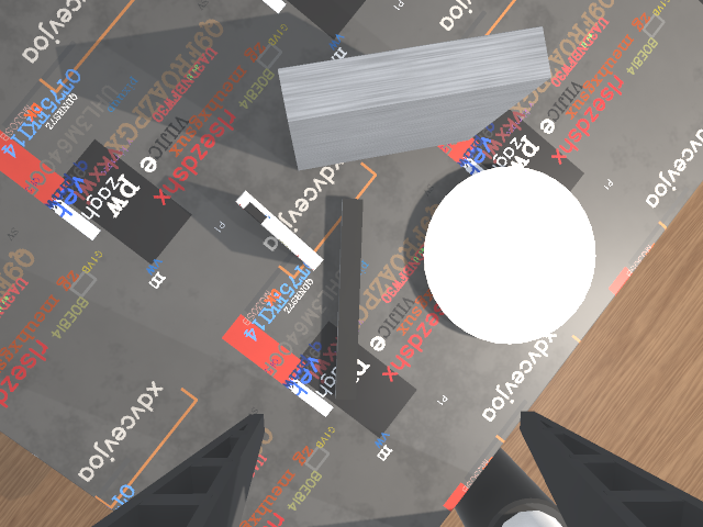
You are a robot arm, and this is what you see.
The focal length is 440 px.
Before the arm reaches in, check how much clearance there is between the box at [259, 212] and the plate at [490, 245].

92 mm

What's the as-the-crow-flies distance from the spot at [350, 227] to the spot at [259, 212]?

91 mm

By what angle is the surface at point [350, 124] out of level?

90 degrees

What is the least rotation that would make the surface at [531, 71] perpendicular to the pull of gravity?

0 degrees

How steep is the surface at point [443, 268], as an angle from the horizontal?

18 degrees

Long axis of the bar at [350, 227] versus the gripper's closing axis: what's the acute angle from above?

87 degrees

